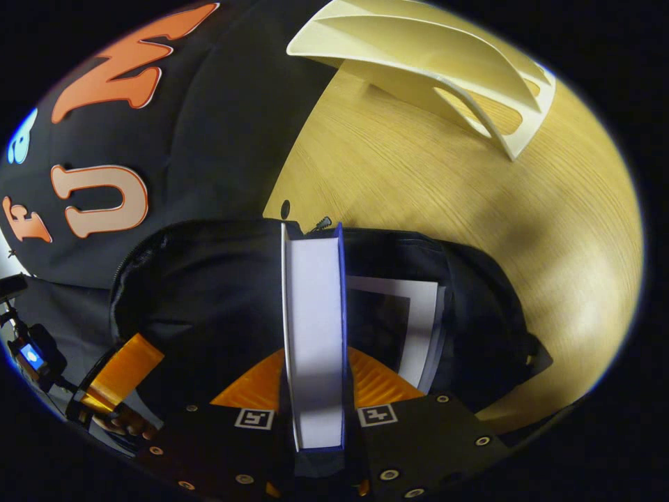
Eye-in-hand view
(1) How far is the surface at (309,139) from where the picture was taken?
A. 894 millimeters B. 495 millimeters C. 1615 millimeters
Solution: B. 495 millimeters
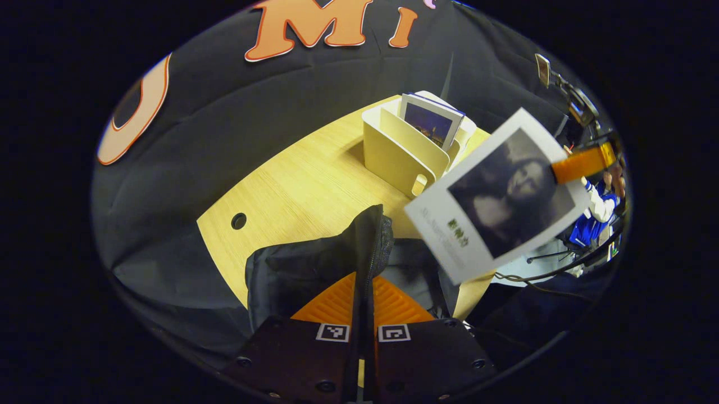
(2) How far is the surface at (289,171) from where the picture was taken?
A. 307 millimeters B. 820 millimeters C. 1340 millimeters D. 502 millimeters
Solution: D. 502 millimeters
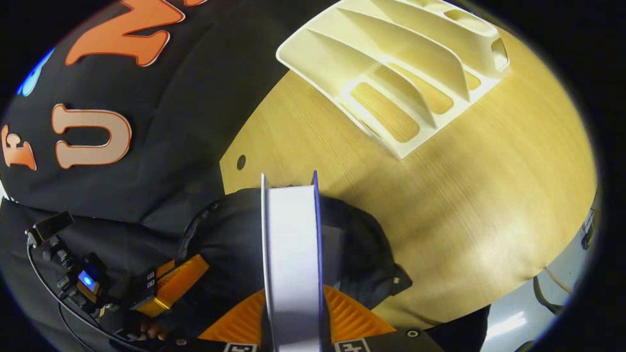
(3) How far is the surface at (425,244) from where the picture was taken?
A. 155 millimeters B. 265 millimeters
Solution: B. 265 millimeters
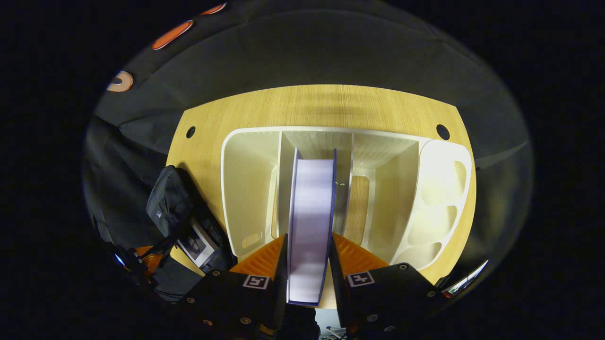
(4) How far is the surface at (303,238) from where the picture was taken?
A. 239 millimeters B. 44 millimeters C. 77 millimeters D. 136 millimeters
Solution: D. 136 millimeters
